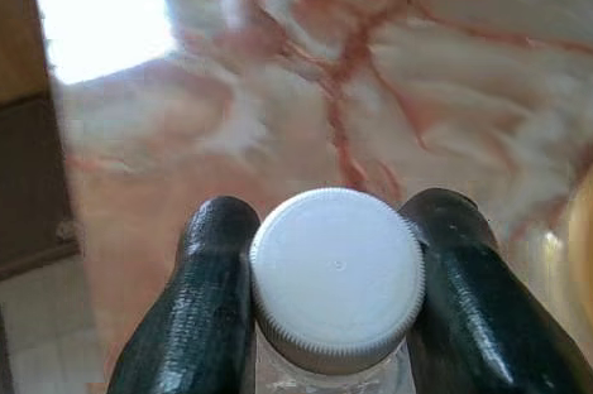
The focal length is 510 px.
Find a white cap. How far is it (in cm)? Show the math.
Pixel: (334, 256)
Opposite edges: (336, 188), (336, 373)
Size in pixels = 373 - 188 = 185 px
Real size ≈ 3.0 cm
Distance from the camera = focal length * real size / size in pixels = 510 * 3.0 / 185 = 8.3 cm
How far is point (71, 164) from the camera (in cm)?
26.1
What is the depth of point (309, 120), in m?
0.269
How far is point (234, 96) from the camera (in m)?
0.280
